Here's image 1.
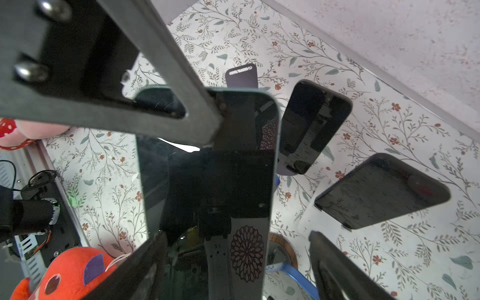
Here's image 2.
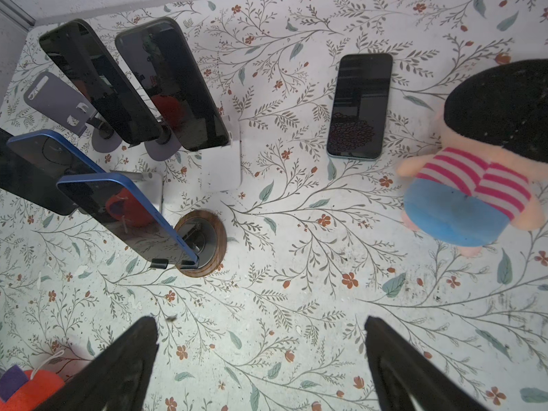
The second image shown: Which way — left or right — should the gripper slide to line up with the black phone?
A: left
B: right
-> A
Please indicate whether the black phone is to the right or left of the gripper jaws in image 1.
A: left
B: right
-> B
